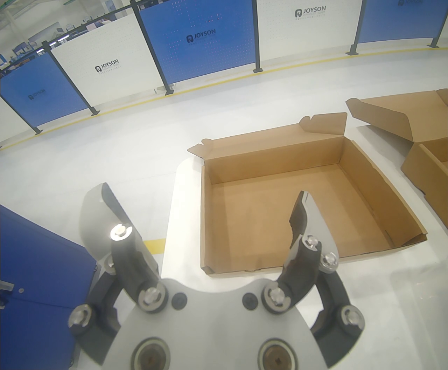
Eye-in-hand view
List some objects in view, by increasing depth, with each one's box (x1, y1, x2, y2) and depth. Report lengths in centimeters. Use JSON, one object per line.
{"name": "open cardboard box", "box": [188, 113, 426, 274], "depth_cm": 39.4}
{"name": "white partition panel", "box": [257, 0, 362, 60], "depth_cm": 225.8}
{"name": "blue partition panel", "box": [140, 0, 255, 83], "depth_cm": 235.1}
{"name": "white partition panel", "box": [52, 14, 163, 106], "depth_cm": 249.8}

